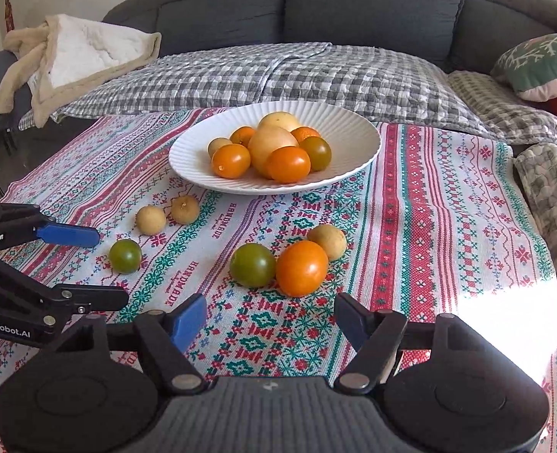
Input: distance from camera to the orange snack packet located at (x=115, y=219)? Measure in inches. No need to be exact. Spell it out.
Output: not in the image
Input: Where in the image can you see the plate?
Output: (x=352, y=125)
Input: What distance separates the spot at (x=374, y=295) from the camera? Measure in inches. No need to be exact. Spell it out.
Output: seven inches
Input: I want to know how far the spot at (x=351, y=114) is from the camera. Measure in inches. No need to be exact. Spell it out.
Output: twelve inches
